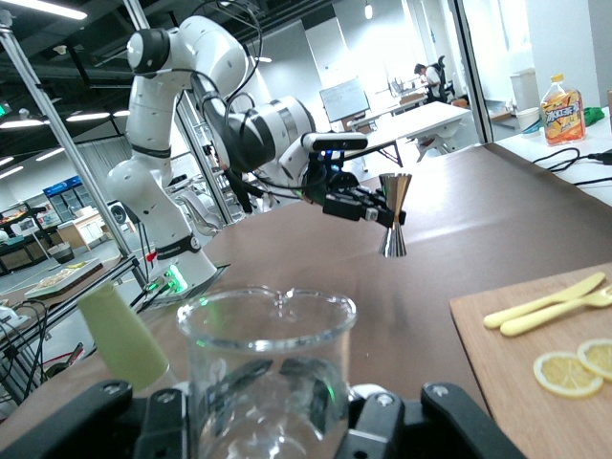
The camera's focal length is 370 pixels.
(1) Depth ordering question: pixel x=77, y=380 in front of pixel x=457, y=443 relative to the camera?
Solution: Nope.
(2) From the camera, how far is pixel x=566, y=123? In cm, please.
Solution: 108.9
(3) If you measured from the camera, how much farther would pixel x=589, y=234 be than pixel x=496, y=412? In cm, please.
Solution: 25.5
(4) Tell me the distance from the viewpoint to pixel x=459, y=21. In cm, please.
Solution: 132.9
